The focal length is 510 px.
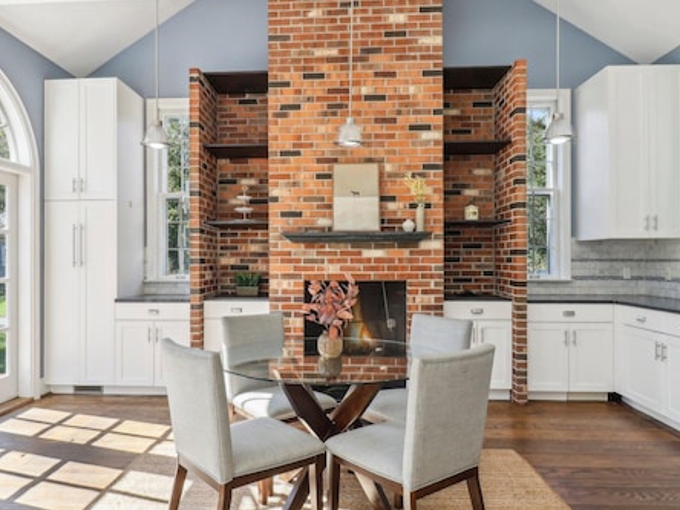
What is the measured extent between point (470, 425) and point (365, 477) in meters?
0.51

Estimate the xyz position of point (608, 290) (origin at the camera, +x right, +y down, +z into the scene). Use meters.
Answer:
(2.63, 0.35, 5.07)

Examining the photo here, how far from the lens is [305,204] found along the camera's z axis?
4464 mm

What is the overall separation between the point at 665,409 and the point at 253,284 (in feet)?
11.6

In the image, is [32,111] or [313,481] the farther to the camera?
[32,111]

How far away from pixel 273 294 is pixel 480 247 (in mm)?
2090

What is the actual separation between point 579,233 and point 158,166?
4.29 m

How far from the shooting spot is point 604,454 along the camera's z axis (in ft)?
10.9

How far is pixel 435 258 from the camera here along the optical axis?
4443mm

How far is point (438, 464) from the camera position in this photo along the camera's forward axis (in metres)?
1.96

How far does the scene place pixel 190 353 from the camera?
197 centimetres

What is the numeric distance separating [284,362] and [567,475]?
184 cm

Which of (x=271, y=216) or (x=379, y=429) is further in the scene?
(x=271, y=216)

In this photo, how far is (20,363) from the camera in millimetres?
4478

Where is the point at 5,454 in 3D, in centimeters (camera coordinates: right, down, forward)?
(-217, 129, 320)

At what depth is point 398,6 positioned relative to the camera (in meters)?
4.47

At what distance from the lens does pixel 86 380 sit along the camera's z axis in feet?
15.1

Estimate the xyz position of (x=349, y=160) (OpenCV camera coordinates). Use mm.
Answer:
(84, -816, 4463)

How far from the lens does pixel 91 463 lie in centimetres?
308

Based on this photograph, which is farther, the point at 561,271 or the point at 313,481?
the point at 561,271

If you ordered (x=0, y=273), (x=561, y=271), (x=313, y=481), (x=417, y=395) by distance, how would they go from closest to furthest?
(x=417, y=395) → (x=313, y=481) → (x=0, y=273) → (x=561, y=271)

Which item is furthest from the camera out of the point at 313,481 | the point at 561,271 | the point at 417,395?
the point at 561,271

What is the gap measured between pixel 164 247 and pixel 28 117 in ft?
5.48
